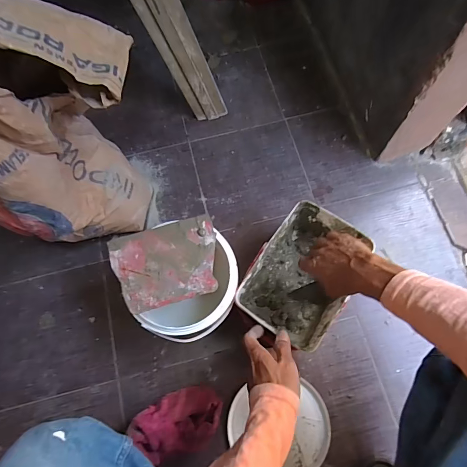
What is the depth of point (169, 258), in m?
0.545
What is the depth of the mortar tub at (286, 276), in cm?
66.2
